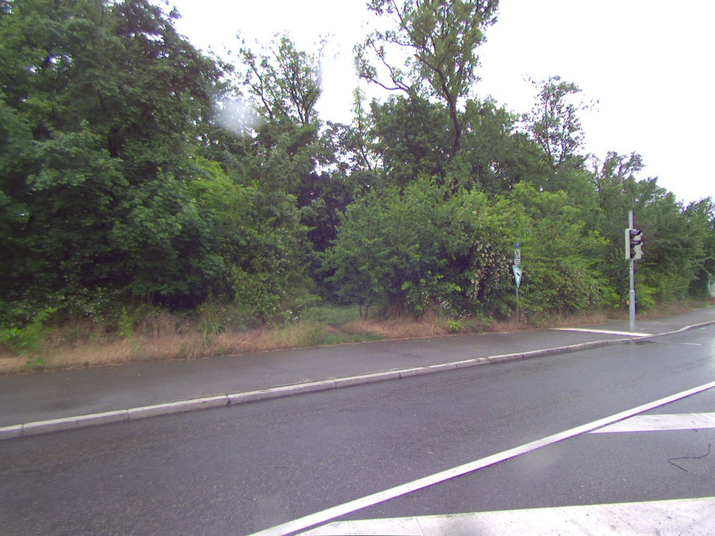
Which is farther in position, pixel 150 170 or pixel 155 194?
pixel 150 170

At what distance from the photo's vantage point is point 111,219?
31.9 ft

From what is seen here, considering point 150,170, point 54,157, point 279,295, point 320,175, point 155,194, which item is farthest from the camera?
point 320,175

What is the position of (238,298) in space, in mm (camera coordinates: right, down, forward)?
(-3160, 775, 11833)

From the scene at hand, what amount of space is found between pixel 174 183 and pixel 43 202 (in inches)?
109

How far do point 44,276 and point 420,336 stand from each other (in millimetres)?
9603

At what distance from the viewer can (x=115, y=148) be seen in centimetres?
1099

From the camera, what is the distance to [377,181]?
29481mm

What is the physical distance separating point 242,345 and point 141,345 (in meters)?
2.11

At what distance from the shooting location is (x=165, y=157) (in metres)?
10.9

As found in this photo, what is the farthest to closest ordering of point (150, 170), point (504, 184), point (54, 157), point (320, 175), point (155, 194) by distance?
point (504, 184)
point (320, 175)
point (150, 170)
point (155, 194)
point (54, 157)

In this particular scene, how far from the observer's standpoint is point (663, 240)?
22.1 meters

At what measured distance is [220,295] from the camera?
1198cm

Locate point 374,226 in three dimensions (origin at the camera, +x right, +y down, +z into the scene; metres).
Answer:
(0.52, -1.21, 13.42)

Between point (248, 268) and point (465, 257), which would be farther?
point (465, 257)

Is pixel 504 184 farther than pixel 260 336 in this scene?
Yes

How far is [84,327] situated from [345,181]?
707 inches

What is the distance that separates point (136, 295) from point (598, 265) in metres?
19.7

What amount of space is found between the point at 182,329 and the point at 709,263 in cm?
3825

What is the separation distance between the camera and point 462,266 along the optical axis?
46.5ft

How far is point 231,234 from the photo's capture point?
12.0 meters

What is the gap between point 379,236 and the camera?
12977 mm

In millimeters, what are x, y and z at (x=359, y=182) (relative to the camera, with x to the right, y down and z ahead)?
(93, -4793, 25862)
